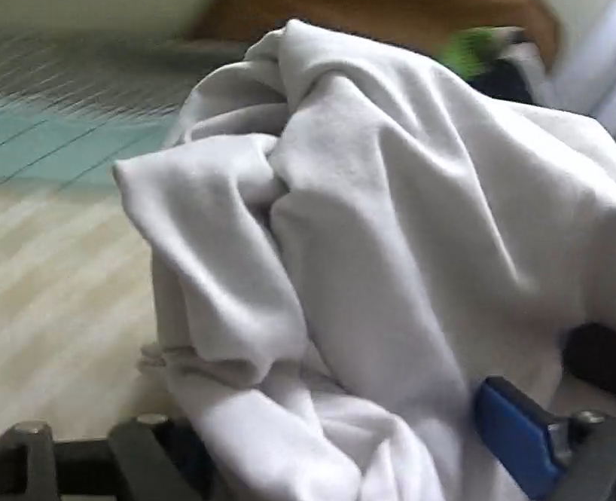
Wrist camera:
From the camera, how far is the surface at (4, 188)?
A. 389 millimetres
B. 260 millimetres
B. 260 millimetres
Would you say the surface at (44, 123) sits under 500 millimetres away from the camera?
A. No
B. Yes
B. Yes
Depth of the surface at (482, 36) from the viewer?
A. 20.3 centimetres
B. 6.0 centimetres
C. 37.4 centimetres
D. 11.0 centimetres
C. 37.4 centimetres
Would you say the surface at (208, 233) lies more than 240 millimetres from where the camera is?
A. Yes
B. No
B. No
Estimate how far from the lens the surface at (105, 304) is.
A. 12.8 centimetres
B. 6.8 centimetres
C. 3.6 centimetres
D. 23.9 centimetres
D. 23.9 centimetres
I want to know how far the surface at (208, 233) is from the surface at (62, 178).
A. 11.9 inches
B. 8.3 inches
B. 8.3 inches
